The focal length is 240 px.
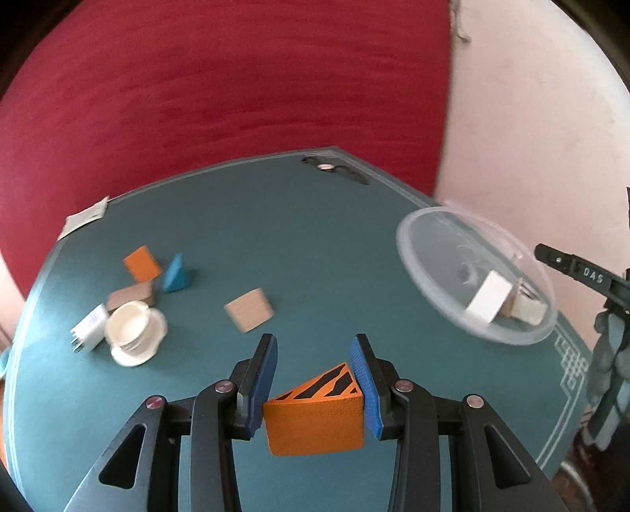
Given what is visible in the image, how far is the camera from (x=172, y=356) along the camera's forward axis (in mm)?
174

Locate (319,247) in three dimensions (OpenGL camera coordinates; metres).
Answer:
(0.004, 0.034, -0.285)

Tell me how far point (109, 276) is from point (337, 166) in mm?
449

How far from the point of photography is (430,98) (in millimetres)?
625

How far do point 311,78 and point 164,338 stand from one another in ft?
2.154

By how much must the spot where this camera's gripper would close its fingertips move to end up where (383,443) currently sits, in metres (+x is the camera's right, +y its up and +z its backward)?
(0.046, -0.080, -0.002)

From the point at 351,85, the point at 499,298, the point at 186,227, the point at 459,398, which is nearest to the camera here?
the point at 459,398

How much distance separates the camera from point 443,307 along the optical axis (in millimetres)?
181

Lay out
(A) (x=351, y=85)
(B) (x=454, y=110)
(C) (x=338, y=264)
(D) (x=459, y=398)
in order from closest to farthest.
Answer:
1. (D) (x=459, y=398)
2. (C) (x=338, y=264)
3. (A) (x=351, y=85)
4. (B) (x=454, y=110)

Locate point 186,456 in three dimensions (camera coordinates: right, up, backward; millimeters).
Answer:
(-90, -125, -115)

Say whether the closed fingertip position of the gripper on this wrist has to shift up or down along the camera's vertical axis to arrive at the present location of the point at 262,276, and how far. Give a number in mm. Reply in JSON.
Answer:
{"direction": "up", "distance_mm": 35}

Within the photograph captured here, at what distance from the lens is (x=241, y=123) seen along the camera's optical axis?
499 millimetres

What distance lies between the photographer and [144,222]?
33.1 centimetres

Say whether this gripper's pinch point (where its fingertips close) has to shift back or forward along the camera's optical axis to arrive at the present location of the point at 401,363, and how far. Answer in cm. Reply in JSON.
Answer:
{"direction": "forward", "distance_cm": 4.8}

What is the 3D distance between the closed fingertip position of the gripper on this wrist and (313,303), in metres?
0.093

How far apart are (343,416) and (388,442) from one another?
0.092 metres

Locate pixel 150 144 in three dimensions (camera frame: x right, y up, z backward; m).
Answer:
(-0.402, 0.320, -0.422)

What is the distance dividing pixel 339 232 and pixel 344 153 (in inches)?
15.17

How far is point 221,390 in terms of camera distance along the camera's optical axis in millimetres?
70

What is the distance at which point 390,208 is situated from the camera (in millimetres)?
365

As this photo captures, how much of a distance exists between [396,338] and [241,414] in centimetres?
16.1

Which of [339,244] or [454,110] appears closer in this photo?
[339,244]

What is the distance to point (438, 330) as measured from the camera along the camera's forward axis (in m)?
0.201

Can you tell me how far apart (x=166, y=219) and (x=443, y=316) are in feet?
1.350

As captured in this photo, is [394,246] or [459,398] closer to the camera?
[459,398]

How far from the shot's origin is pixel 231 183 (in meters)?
0.428

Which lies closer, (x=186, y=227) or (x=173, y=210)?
(x=186, y=227)
